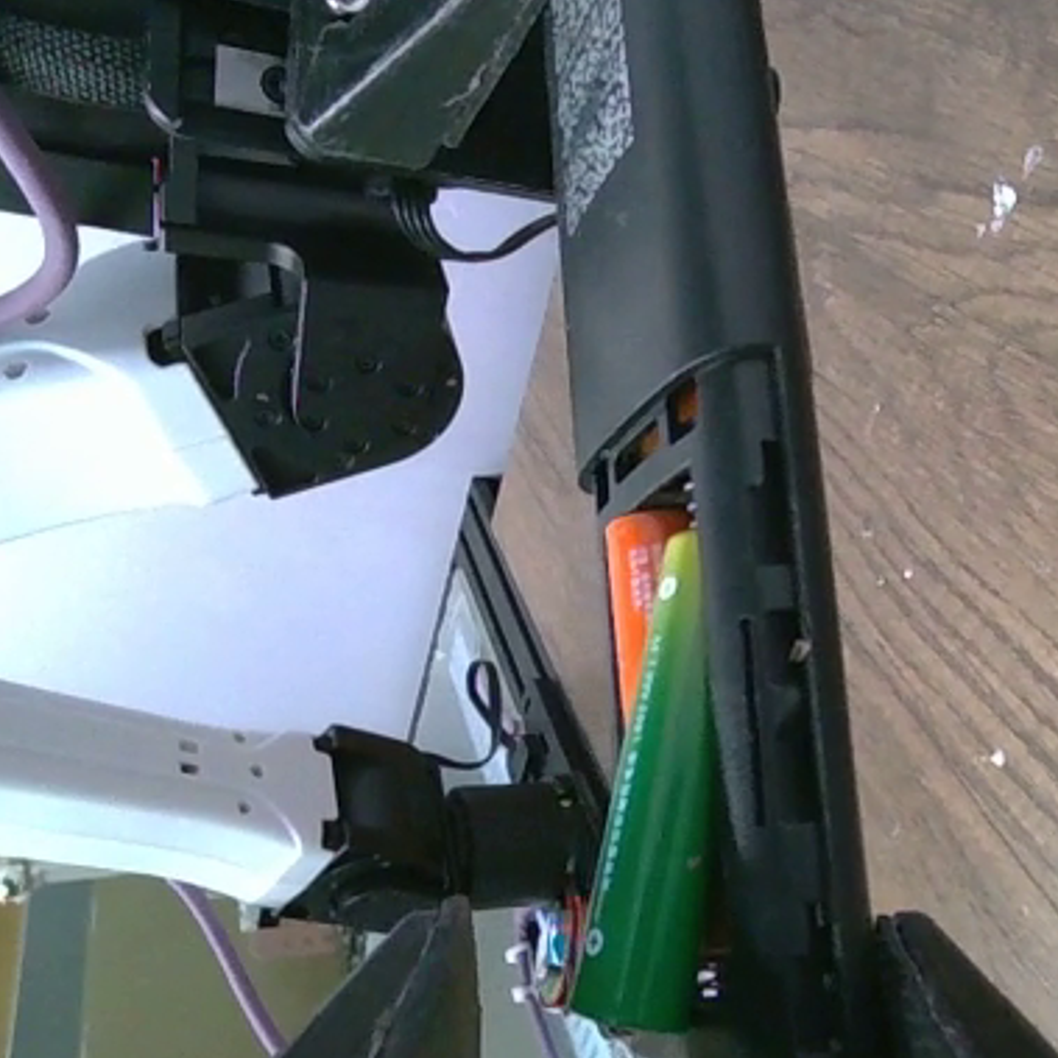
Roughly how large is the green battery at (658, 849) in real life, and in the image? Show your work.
Actual size ~ 3.5 cm
Endpoints: (626, 1028), (703, 608)
Size in the image = sqrt((703 - 626)**2 + (1028 - 608)**2) = 427 px
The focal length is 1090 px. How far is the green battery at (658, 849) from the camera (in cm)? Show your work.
Depth = focal length * actual size / size in the image = 1090 * 3.5 / 427 = 8.9 cm
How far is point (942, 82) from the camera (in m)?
0.349
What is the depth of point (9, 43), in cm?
21.1
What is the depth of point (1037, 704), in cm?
30.2
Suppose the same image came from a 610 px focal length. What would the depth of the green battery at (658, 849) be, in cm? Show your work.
Depth = focal length * actual size / size in the image = 610 * 3.5 / 427 = 5.0 cm
